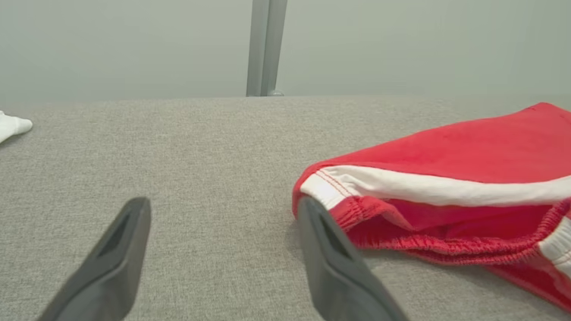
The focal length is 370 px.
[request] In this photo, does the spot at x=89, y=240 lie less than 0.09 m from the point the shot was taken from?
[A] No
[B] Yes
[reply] [A] No
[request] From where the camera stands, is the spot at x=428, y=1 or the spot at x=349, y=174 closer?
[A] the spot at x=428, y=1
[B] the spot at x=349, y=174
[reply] [B] the spot at x=349, y=174
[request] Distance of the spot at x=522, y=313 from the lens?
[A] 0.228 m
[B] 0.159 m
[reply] [A] 0.228 m
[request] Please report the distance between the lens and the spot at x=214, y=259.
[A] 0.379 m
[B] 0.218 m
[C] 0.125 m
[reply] [B] 0.218 m
